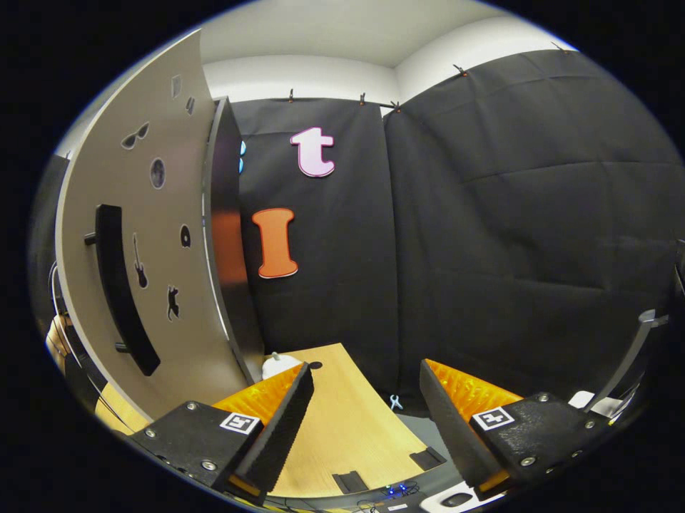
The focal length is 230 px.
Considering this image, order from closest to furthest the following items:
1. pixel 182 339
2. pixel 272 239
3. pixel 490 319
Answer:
pixel 182 339, pixel 490 319, pixel 272 239

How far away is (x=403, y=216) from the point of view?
1.111 meters

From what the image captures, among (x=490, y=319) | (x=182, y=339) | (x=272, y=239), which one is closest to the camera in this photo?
(x=182, y=339)

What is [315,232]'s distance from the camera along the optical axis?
1.033 m

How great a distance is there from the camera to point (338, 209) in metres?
1.057

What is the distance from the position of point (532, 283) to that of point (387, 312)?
0.780 metres

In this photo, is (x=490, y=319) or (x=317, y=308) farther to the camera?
(x=317, y=308)

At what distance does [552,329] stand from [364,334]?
902mm

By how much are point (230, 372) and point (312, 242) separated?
0.742 m

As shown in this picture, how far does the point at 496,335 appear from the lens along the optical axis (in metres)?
0.626

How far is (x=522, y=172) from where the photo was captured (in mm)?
486

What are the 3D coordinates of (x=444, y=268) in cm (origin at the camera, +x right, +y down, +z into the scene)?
(42.0, 5.8, 87.9)

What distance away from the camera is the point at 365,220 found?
110.1 cm

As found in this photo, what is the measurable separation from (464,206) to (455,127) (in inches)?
15.40

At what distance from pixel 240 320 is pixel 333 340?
668 mm

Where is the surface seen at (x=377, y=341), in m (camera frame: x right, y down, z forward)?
(0.188, 0.531, 1.165)

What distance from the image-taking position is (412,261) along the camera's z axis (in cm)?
107.6

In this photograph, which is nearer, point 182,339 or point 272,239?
point 182,339

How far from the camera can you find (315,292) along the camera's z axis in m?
1.050

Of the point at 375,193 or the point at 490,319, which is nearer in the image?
the point at 490,319

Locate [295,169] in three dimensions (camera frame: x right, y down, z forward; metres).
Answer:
(-0.226, -0.455, 0.980)

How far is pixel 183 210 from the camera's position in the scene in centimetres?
31.4

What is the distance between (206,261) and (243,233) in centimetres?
54.5
